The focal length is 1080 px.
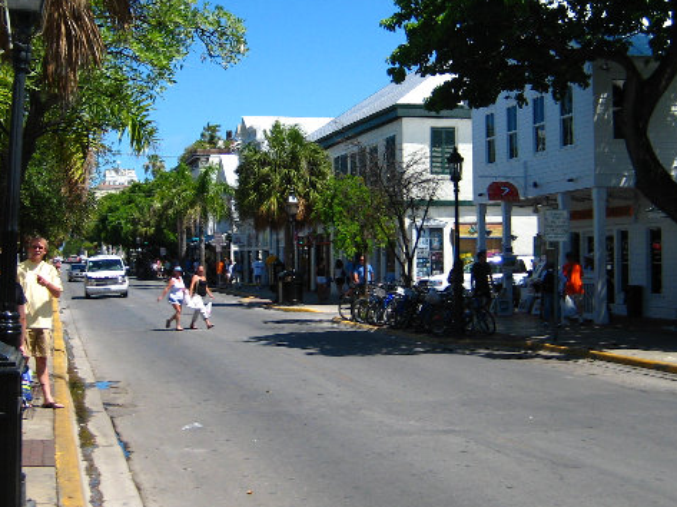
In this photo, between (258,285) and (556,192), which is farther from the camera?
(258,285)

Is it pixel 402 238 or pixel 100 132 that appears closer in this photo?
pixel 100 132

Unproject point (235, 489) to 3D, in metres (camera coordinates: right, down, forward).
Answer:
(-0.83, 1.90, 8.72)

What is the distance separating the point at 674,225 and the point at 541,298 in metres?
3.72

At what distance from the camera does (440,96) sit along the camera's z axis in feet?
72.1

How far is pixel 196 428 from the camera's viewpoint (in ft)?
38.2

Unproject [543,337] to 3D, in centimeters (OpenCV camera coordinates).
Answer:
(419, 171, 2245)

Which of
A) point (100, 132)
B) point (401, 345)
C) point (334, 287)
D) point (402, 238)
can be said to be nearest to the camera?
point (100, 132)

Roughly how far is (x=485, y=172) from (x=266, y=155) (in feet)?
49.4

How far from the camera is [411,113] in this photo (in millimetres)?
42571

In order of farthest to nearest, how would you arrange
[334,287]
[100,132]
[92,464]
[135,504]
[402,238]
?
[334,287], [402,238], [100,132], [92,464], [135,504]

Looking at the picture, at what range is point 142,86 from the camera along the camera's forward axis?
1762cm

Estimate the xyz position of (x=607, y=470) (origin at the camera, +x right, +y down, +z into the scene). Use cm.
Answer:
(226, 182, 926)

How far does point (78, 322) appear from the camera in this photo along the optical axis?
3051 cm

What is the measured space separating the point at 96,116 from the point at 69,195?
4.89 metres

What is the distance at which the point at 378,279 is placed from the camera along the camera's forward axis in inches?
1830

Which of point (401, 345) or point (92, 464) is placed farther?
point (401, 345)

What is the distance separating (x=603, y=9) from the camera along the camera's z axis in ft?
66.3

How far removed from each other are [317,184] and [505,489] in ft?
124

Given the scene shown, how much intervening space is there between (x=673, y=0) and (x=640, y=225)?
926cm

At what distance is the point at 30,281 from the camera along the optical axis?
41.3ft

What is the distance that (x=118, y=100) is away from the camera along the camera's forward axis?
16.6 metres

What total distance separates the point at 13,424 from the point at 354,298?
78.5ft
